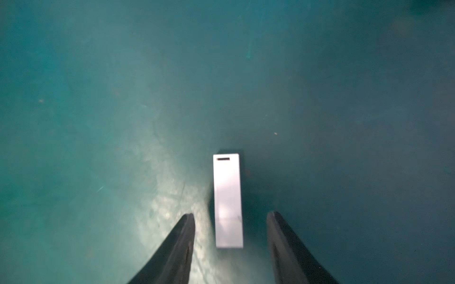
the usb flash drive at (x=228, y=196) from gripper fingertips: 16 mm
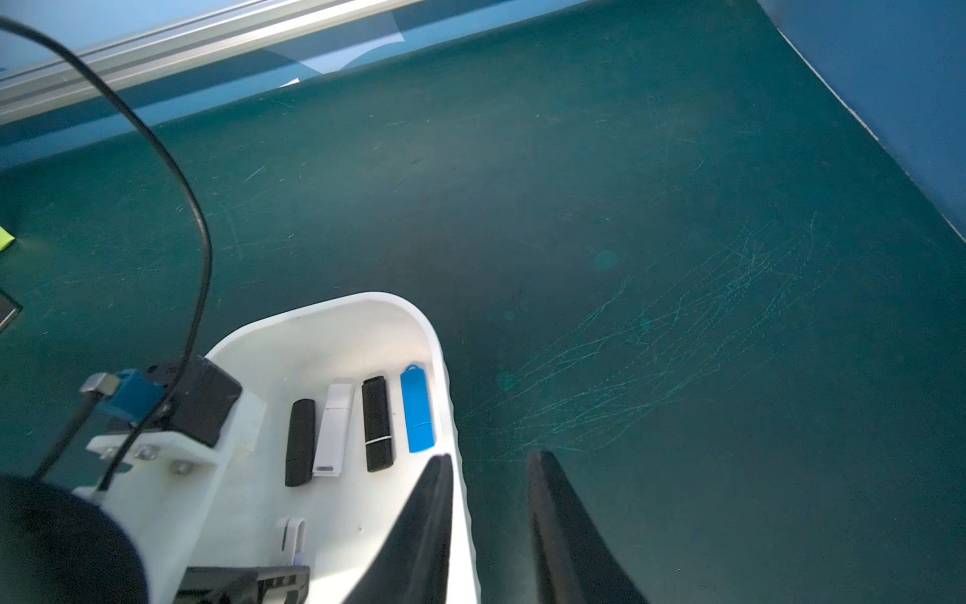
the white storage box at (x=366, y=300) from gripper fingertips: 154 mm
